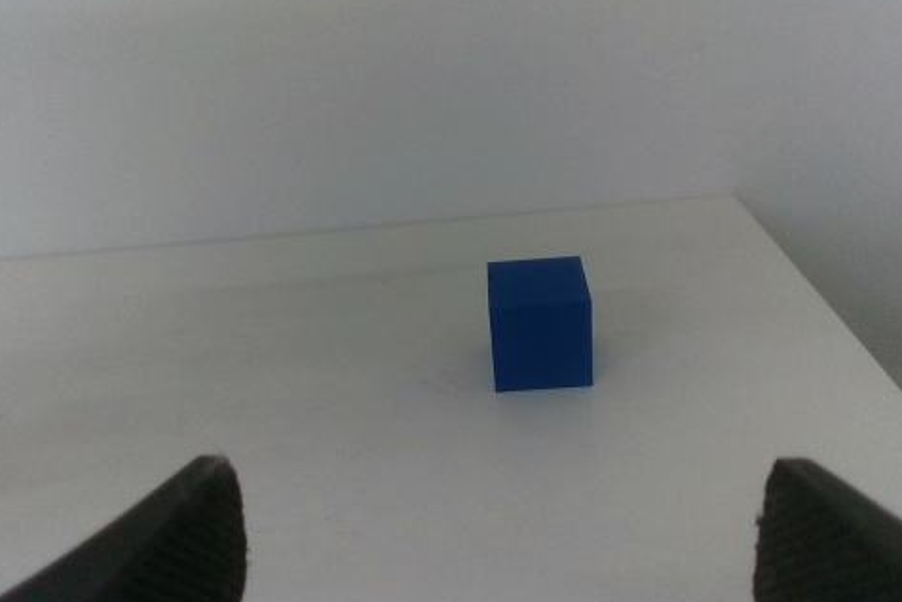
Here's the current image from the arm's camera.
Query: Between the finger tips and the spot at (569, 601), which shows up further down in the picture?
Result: the spot at (569, 601)
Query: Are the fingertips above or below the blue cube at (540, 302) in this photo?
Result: below
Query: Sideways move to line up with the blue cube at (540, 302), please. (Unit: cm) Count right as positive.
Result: 3.3
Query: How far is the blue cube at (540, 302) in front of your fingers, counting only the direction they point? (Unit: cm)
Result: 29.9
